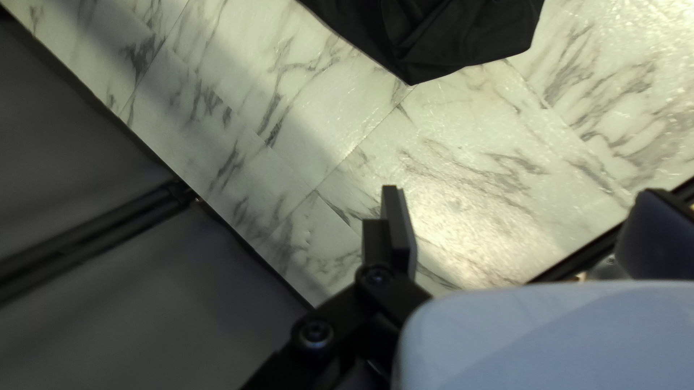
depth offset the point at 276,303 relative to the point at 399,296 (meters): 0.542
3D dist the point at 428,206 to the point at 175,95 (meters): 0.416
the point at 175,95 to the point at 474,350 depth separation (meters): 0.529
